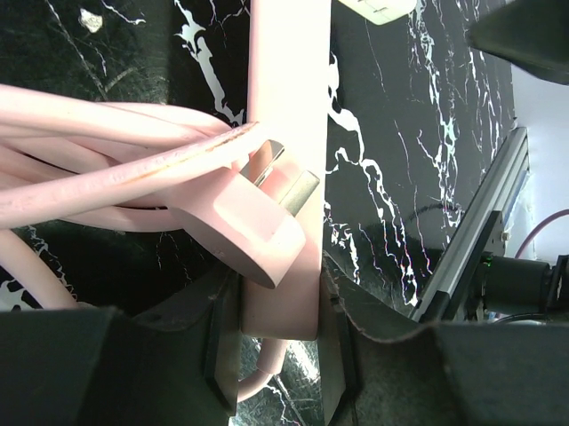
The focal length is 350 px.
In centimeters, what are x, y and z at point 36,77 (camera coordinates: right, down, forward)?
(-7.2, -4.0, 9.9)

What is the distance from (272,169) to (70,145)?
2.25 inches

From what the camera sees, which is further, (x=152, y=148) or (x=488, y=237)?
(x=488, y=237)

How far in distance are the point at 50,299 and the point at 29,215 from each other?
0.137ft

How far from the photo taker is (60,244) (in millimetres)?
105

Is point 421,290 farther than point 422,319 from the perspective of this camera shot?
No

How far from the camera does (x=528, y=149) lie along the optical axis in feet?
1.900

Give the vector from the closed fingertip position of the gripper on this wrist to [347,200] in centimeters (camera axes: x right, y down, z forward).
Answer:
(3.9, -2.9, 6.3)

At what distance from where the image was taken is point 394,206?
255 millimetres

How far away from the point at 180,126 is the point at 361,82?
0.157 meters

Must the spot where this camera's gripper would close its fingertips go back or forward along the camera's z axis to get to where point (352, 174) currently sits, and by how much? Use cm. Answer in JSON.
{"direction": "forward", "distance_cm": 6.5}

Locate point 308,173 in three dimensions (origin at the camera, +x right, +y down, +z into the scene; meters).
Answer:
(0.007, -0.014, 0.115)

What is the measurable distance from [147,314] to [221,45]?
0.113 metres

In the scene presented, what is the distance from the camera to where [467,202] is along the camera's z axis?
1.226 ft

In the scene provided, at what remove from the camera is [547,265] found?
35.0cm

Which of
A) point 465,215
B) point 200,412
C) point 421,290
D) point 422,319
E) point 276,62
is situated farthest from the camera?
point 465,215

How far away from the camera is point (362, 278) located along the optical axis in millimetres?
230

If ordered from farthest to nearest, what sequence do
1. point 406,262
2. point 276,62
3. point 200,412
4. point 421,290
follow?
point 421,290
point 406,262
point 276,62
point 200,412

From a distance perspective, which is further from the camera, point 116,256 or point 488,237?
point 488,237

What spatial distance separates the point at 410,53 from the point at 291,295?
0.225 m

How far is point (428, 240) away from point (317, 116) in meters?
0.228

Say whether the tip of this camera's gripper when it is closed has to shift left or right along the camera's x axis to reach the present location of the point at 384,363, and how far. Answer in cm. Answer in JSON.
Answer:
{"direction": "right", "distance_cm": 1.6}

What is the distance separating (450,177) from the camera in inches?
13.09

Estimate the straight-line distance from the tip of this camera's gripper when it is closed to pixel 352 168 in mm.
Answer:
92

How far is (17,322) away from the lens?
0.111ft

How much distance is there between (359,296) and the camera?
95 millimetres

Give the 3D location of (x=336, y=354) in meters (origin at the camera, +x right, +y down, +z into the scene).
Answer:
(0.013, 0.035, 0.088)
